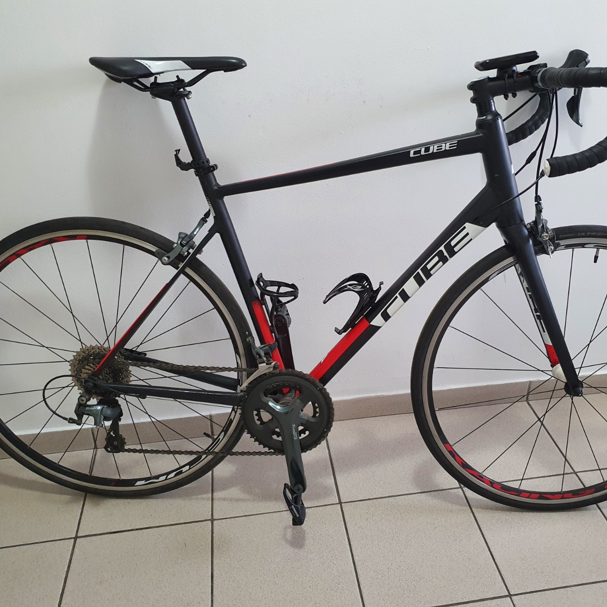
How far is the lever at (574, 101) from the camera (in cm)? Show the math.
Edges: (579, 49), (572, 120)
Real size ≈ 15.4 cm
Size in the image = √((579 - 572)² + (120 - 49)²) = 71 px
Focal length ≈ 610 px
Depth = focal length · real size / size in the image = 610 · 15.4 / 71 = 132.3 cm
